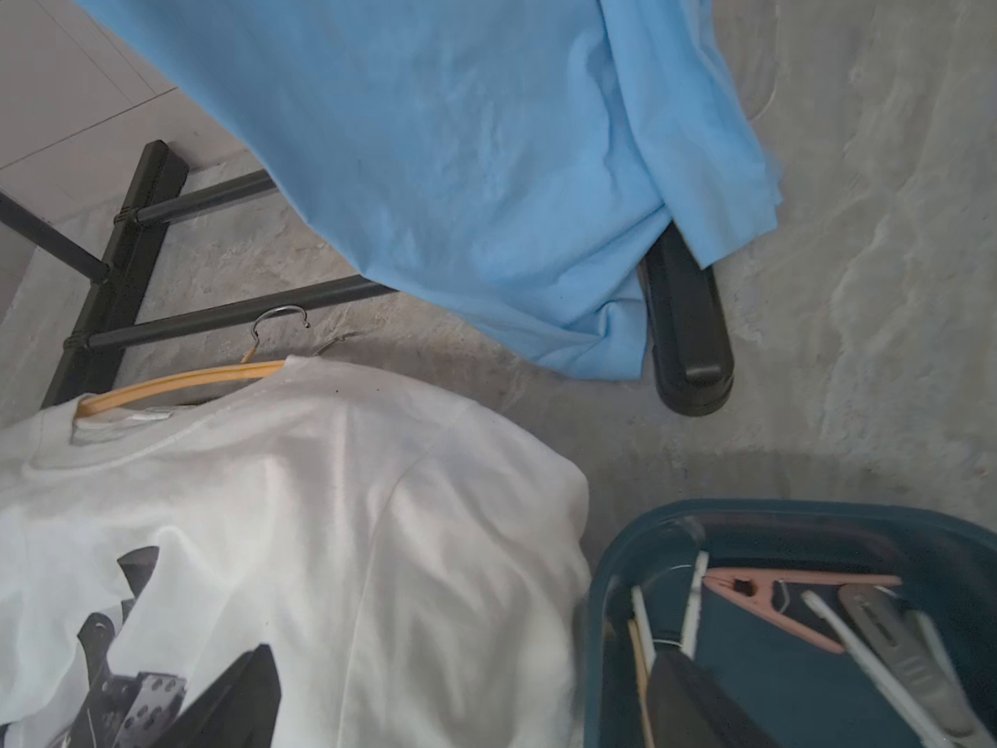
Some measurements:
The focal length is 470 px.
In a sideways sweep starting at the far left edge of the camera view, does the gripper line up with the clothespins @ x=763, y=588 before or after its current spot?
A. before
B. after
B
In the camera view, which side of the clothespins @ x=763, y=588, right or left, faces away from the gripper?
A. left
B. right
B
